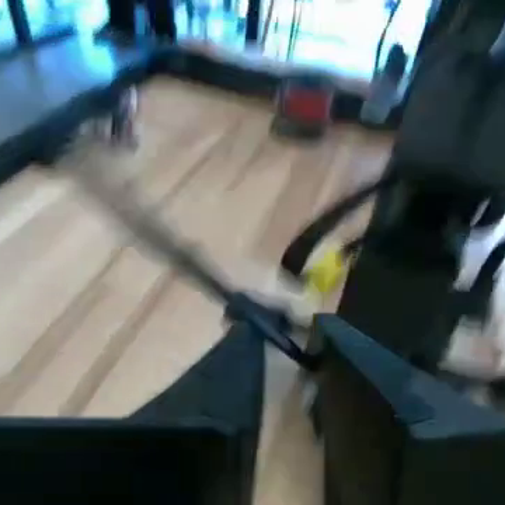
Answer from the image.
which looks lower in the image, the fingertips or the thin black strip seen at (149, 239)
The fingertips
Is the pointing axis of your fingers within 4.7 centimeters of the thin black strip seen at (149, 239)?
Nope
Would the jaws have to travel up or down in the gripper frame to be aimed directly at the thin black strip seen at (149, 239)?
Down
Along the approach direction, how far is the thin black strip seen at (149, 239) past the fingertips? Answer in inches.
10.3 inches
